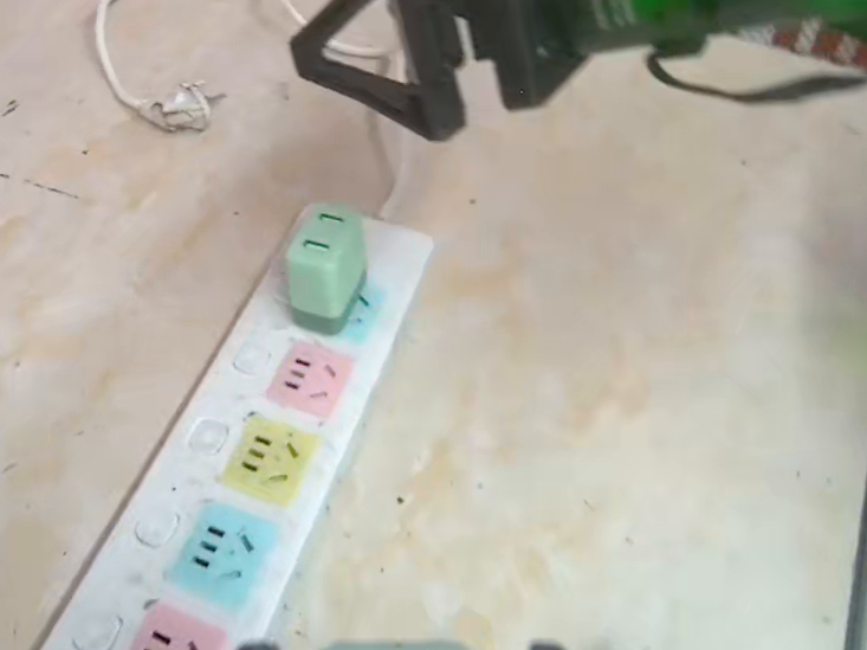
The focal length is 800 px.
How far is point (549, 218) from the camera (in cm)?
48.3
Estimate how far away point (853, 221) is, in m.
0.475
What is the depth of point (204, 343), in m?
0.429
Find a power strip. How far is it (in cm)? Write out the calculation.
Position in the image: (199, 552)
Edge pixels: (112, 525), (272, 620)
Size in the image = √((272 − 112)² + (620 − 525)²) = 186 px
Physical size ≈ 7.7 cm
Depth = focal length × physical size ÷ size in the image = 800 × 7.7 ÷ 186 = 33.1 cm
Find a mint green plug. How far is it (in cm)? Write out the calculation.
Position in the image: (325, 261)
Edge pixels: (304, 326), (345, 208)
Size in the image = √((345 − 304)² + (326 − 208)²) = 125 px
Physical size ≈ 5.7 cm
Depth = focal length × physical size ÷ size in the image = 800 × 5.7 ÷ 125 = 36.5 cm
